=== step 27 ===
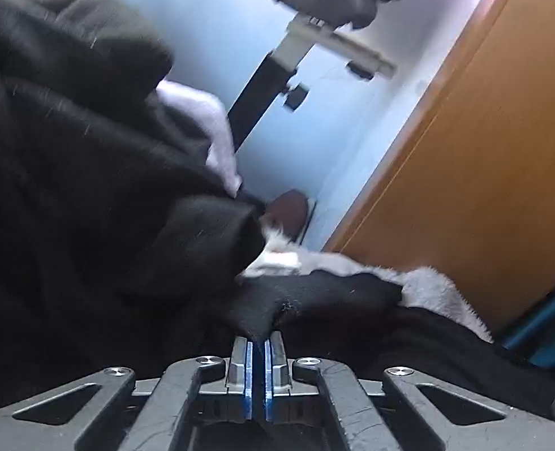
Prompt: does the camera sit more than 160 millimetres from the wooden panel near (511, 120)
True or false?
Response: true

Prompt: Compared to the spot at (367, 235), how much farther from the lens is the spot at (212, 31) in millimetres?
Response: 486

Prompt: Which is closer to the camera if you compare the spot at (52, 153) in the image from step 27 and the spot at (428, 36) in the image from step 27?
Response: spot at (52, 153) in the image from step 27

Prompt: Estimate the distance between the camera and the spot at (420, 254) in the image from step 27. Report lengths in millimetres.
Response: 547

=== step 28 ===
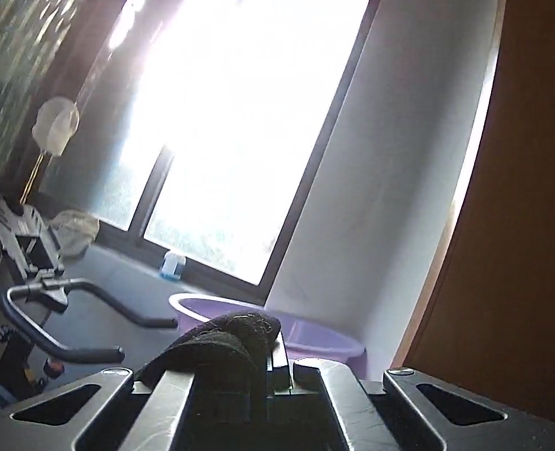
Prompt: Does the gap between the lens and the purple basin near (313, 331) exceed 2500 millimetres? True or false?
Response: false

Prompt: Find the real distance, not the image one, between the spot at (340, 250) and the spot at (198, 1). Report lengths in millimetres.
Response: 1271

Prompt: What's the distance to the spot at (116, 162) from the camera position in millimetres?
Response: 1622

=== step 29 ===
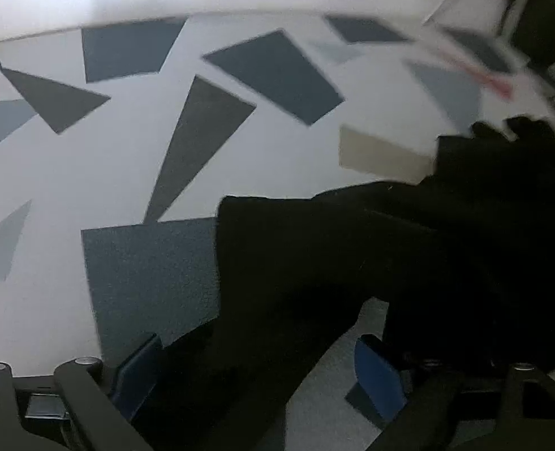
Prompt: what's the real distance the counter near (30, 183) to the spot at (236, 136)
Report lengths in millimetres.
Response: 143

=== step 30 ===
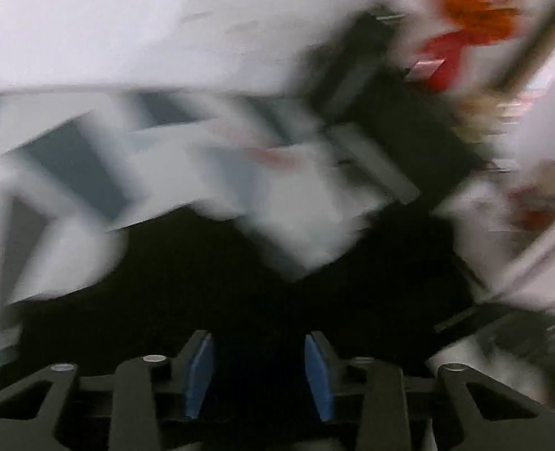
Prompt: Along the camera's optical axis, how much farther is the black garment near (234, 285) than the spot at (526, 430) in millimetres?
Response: 301

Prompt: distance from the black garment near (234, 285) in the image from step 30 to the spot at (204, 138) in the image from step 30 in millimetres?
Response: 214

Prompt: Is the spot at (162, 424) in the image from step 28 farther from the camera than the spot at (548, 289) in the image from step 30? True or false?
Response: false

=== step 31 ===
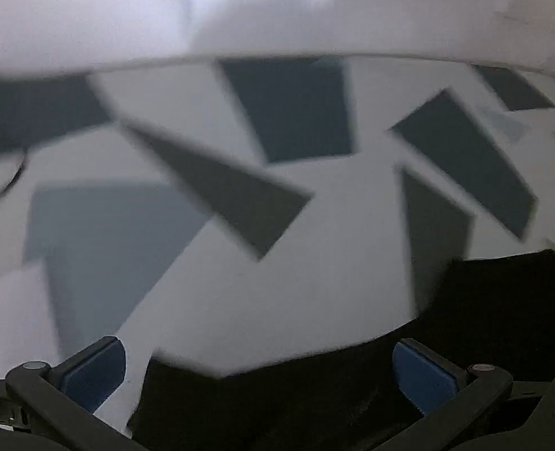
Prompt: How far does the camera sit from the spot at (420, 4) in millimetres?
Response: 328

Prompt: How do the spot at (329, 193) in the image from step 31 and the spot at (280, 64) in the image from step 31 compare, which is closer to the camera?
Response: spot at (329, 193) in the image from step 31

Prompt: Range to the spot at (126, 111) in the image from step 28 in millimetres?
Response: 1655

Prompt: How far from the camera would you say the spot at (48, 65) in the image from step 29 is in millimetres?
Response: 317

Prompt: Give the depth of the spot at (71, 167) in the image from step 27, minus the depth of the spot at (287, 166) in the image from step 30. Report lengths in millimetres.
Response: -425

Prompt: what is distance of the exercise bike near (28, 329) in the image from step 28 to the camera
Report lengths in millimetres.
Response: 703

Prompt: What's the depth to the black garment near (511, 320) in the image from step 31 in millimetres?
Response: 209

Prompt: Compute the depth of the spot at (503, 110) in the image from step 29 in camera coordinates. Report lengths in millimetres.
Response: 399

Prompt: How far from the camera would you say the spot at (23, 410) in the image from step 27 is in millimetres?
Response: 66

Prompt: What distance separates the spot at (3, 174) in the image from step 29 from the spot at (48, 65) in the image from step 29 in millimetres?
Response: 141

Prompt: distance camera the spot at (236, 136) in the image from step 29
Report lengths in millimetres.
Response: 288

